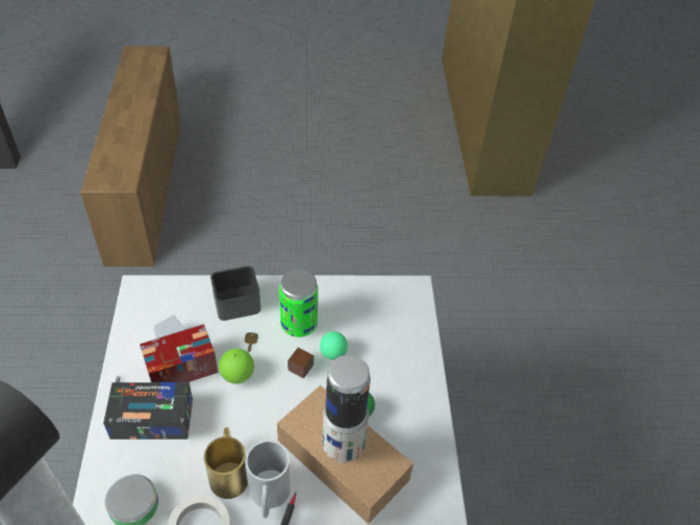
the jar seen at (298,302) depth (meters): 1.41
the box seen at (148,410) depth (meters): 1.30
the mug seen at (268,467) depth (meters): 1.29
